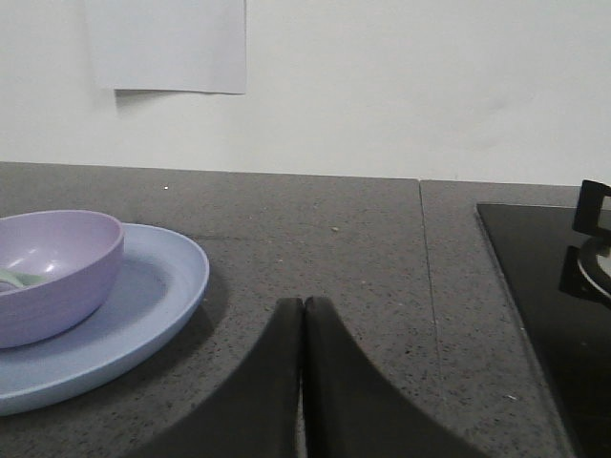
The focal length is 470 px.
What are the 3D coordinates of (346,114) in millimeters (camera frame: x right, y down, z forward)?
(51, -132, 624)

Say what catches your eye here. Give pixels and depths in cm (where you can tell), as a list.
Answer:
- bowl [52,272]
- pan support [592,243]: 41.8 cm

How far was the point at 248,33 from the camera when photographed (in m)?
0.612

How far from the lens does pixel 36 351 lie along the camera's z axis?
28.5 centimetres

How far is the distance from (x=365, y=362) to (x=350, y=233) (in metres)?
0.383

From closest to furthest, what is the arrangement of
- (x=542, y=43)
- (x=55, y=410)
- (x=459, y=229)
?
1. (x=55, y=410)
2. (x=459, y=229)
3. (x=542, y=43)

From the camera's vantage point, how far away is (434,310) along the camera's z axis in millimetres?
339

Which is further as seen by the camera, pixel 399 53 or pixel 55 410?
pixel 399 53

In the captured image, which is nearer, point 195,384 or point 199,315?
point 195,384

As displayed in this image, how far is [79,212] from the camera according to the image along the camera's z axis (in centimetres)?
36.4

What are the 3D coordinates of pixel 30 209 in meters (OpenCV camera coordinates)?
(-0.313, -0.004, 0.535)

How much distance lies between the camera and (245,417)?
0.220 feet

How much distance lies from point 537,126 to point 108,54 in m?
0.559

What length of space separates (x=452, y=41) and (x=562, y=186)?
0.229m

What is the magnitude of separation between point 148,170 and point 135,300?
1.249 ft

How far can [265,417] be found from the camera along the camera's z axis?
0.067 metres

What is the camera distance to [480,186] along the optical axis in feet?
1.964

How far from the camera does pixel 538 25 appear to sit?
551 millimetres
